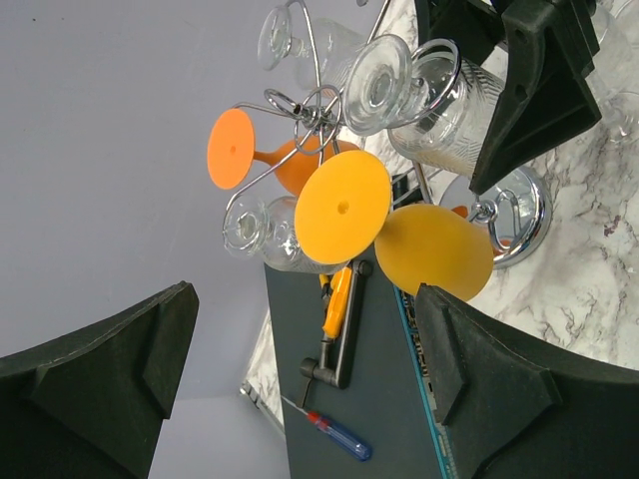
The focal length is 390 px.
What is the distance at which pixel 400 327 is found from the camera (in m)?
0.544

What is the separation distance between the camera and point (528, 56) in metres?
0.181

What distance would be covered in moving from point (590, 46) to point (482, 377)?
0.679 feet

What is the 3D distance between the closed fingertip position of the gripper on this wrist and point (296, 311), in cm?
56.2

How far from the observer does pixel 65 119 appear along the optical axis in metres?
0.527

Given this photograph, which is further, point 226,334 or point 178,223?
point 226,334

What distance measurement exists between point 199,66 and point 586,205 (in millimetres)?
570

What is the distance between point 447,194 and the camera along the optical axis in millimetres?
578

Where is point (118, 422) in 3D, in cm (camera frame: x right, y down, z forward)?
(-5.0, 4.4, 9.5)

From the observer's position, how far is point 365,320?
59.0 cm

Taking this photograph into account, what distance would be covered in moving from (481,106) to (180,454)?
2.285 feet

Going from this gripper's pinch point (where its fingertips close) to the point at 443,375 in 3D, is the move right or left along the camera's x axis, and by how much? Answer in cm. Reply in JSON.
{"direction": "right", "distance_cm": 4.5}

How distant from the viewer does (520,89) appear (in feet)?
0.665

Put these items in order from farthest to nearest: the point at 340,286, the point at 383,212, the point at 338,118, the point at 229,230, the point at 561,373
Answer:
the point at 340,286, the point at 229,230, the point at 338,118, the point at 383,212, the point at 561,373

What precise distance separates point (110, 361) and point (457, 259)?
0.871ft

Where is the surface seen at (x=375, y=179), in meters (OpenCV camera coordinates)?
(0.032, -0.039, 0.237)

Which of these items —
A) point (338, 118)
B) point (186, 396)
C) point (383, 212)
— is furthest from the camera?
point (186, 396)

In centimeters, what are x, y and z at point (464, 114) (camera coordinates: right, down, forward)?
(8.4, -7.7, 23.1)

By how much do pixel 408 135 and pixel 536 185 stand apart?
0.317 m

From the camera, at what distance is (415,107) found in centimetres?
22.6

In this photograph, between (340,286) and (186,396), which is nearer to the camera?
(340,286)

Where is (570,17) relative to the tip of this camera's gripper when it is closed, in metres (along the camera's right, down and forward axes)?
(0.113, -0.116, 0.017)

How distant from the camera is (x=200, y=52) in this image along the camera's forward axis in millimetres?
597

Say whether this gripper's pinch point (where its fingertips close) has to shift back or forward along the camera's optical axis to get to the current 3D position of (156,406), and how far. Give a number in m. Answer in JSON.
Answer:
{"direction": "back", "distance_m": 0.033}

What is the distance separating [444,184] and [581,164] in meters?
0.178

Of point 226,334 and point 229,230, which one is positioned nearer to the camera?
point 229,230

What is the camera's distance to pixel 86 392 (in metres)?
0.083
